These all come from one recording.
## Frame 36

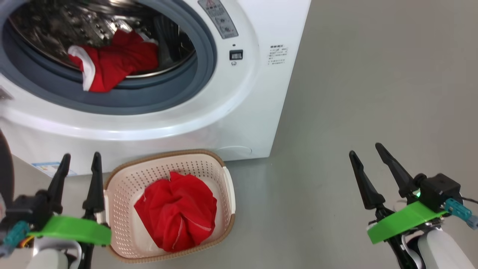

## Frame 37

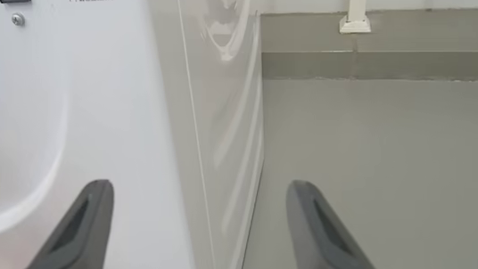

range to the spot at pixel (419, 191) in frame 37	695 mm
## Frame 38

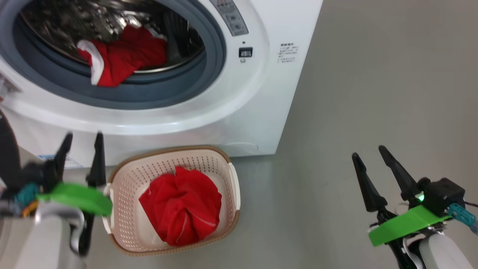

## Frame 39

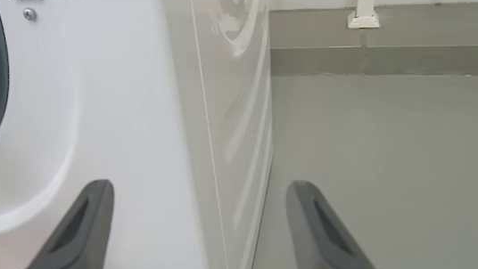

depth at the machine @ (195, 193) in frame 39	310 mm
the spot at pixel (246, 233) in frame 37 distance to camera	595 mm
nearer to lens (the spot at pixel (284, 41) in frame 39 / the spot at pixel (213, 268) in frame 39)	The spot at pixel (213, 268) in frame 39
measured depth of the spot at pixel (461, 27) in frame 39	934 mm
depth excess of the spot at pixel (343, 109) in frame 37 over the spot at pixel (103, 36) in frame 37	628 mm
